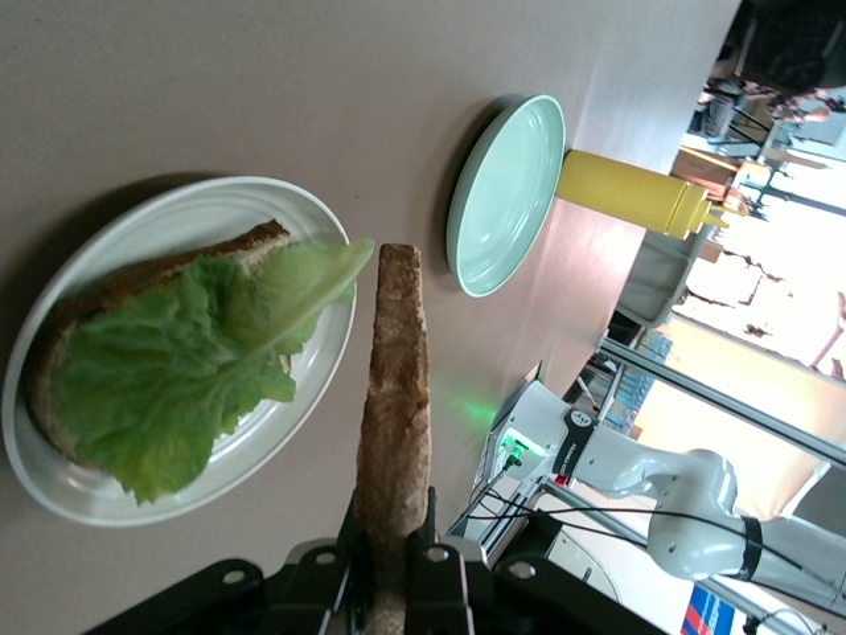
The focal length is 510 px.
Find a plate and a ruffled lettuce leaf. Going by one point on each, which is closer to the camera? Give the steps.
Plate: at (504, 195), depth ≈ 52.7 cm
Ruffled lettuce leaf: at (160, 376), depth ≈ 23.6 cm
Depths: 23.6 < 52.7
Closer to the camera: ruffled lettuce leaf
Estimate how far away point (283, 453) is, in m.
0.406
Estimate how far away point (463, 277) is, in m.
0.500
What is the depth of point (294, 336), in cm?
29.8
